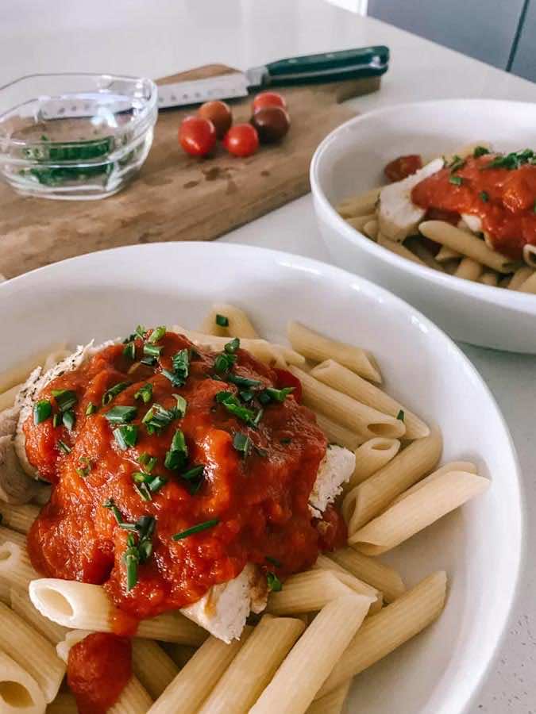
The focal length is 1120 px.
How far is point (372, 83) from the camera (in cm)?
86.8
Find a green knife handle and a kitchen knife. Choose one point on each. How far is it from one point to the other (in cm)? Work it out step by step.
Green knife handle: pixel (329, 66), depth ≈ 83.7 cm
Kitchen knife: pixel (279, 75), depth ≈ 83.4 cm
Difference in the image plane ≈ 3.8 cm
Depth difference = 83.7 − 83.4 = 0.3 cm
Distance = √(difference in the image plane² + depth difference²) = √(3.8² + 0.3²) = 3.8 cm
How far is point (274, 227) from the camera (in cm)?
68.6
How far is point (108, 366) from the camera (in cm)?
45.9
